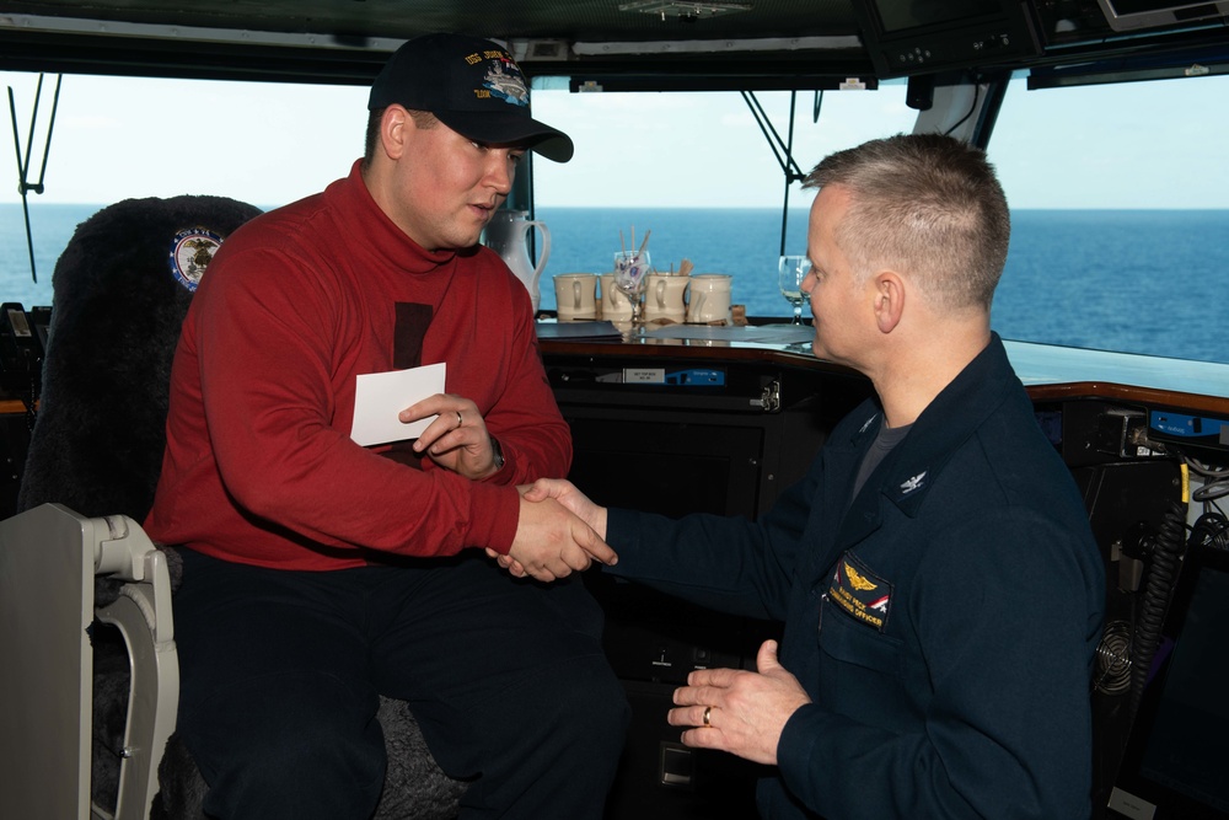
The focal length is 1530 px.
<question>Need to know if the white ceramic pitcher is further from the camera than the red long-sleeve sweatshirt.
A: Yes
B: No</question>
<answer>A</answer>
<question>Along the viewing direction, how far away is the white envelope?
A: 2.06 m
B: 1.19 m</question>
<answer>A</answer>
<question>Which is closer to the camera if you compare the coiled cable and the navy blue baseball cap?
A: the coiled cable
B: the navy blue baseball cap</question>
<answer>B</answer>
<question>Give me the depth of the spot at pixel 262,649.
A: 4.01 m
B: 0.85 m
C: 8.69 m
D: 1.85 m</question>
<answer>D</answer>
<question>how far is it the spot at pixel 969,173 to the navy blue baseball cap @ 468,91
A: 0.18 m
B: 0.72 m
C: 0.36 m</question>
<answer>B</answer>
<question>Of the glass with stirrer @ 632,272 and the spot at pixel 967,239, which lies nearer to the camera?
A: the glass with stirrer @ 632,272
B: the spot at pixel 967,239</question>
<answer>B</answer>
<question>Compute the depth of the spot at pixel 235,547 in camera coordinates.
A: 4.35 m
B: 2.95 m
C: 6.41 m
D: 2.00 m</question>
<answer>D</answer>
